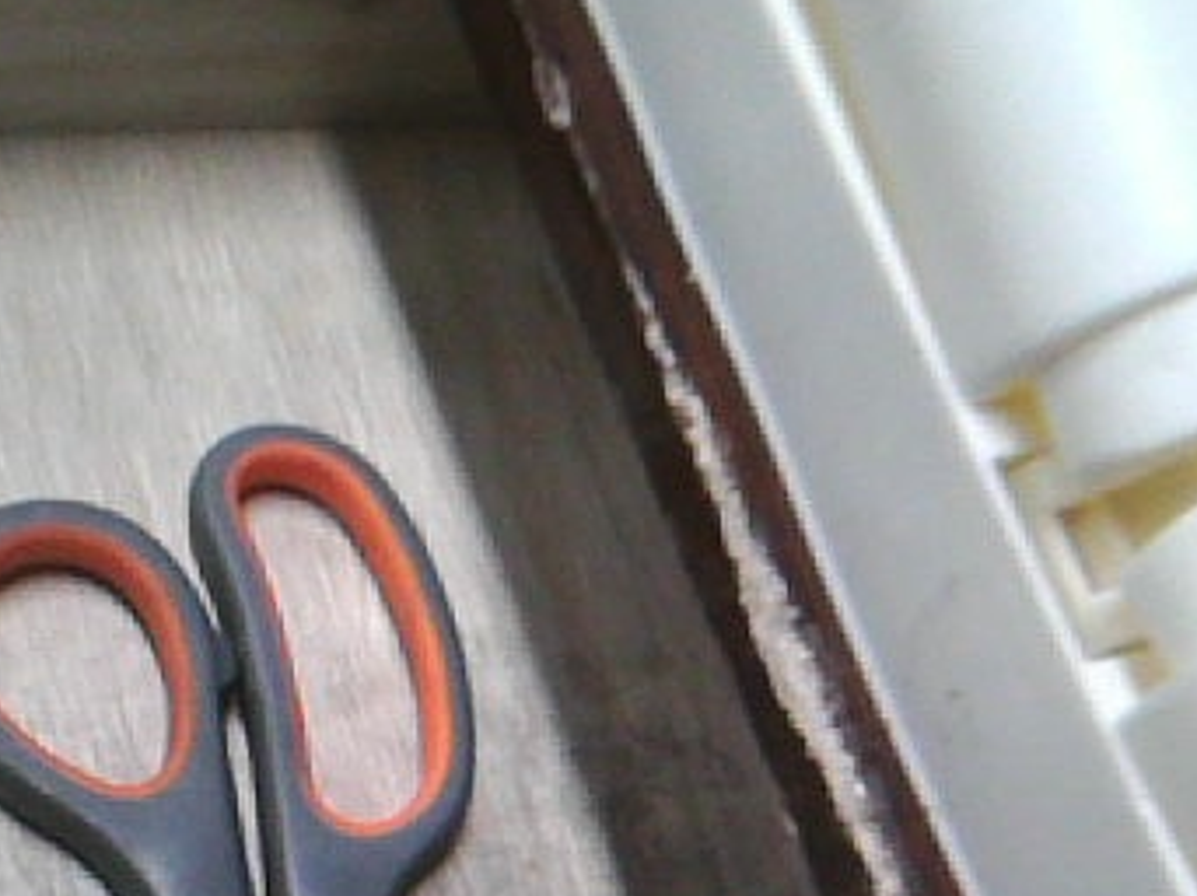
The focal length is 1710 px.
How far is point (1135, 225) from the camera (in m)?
0.15
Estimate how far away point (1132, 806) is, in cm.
15.1
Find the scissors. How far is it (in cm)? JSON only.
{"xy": [159, 834], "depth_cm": 23.2}
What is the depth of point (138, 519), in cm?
25.9
